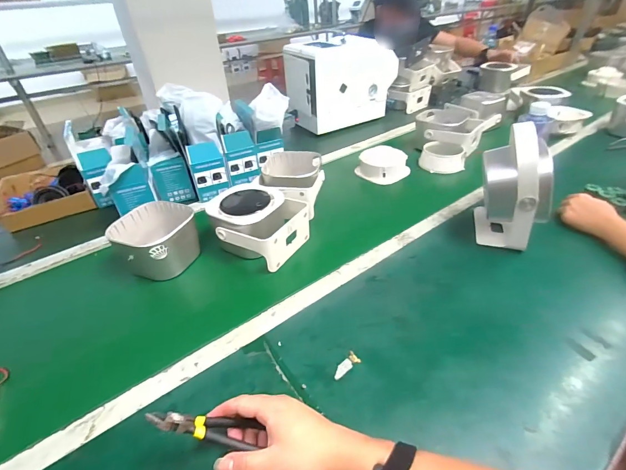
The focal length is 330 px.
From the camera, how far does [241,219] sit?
658mm

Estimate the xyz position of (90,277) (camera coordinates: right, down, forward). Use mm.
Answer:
(-507, 97, 741)

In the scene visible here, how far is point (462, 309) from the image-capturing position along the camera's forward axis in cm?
57.6

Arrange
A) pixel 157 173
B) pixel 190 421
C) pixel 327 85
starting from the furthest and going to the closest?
pixel 327 85, pixel 157 173, pixel 190 421

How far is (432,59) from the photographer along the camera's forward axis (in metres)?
1.391

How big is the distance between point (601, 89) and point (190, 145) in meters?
1.741

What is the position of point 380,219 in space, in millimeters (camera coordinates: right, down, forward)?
(218, -49, 1054)

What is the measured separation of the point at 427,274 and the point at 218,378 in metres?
0.408

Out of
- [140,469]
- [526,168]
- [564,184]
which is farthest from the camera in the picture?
[564,184]

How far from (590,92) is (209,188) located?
1.712m

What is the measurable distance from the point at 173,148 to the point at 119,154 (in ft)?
0.430

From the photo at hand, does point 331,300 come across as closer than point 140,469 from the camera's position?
No

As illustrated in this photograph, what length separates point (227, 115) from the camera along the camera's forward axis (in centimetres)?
88.2

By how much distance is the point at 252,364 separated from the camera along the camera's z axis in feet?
1.602

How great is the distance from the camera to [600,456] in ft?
1.187

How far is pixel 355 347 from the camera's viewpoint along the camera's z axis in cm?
50.3

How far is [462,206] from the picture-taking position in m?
0.800

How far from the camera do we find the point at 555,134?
1.110m

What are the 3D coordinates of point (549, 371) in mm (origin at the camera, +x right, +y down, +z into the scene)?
(336, 194, 463)

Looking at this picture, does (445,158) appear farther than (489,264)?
Yes

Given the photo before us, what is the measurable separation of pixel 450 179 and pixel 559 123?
1.545ft

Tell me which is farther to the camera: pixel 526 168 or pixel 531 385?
pixel 526 168

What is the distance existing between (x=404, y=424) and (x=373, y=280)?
250 millimetres
